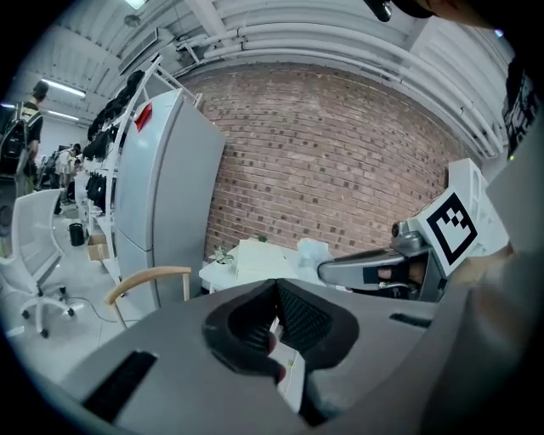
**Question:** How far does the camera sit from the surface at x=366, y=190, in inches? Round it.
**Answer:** Somewhere near 33 in.

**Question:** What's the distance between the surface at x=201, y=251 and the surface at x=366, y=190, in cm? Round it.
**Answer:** Straight line: 145 cm.

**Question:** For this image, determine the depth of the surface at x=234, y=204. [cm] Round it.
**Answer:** Looks like 104 cm.

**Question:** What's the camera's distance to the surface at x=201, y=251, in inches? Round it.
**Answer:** Roughly 40 in.

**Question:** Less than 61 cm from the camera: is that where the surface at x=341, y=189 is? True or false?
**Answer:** False

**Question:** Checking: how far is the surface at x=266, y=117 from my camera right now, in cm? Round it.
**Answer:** Depth: 94 cm.

